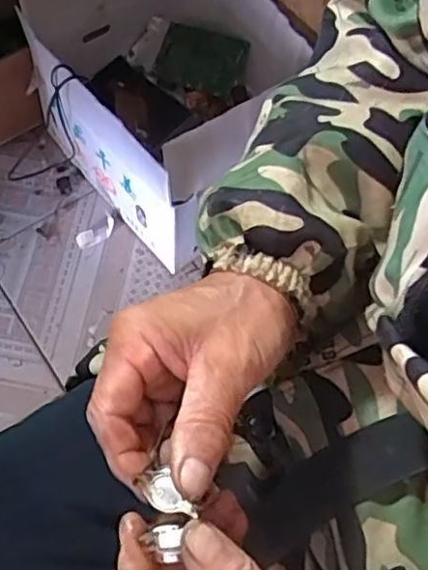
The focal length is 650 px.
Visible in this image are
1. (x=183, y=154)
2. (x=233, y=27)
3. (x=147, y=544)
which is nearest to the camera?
(x=147, y=544)

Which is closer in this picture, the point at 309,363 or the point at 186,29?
the point at 309,363

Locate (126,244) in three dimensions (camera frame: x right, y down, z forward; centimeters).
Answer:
(-16.3, -7.5, 118.3)

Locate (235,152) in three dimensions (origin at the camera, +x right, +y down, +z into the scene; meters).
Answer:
(0.029, -0.197, 0.959)

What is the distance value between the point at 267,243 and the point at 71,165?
0.986m

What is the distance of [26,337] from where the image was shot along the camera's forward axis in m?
1.091

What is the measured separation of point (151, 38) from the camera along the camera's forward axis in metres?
1.278

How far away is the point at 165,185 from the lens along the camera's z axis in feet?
2.957

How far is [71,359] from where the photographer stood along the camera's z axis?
1.090m

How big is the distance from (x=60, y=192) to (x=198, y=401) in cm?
100.7

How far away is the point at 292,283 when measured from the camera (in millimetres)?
336

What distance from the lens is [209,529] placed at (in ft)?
0.954

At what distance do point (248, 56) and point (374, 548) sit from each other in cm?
92.5

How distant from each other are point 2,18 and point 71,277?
23.08 inches

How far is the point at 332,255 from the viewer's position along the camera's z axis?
1.104ft

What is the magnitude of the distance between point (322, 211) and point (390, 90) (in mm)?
101

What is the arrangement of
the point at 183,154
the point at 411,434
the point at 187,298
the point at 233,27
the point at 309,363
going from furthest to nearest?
the point at 233,27, the point at 183,154, the point at 309,363, the point at 411,434, the point at 187,298

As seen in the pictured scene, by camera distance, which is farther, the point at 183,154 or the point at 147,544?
the point at 183,154

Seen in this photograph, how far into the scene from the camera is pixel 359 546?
0.373m

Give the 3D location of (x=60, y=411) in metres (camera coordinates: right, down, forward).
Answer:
(-0.129, 0.105, 0.539)

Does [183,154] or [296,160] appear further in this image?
[183,154]

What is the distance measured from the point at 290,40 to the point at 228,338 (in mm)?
839

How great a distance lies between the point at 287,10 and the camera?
1.018 meters
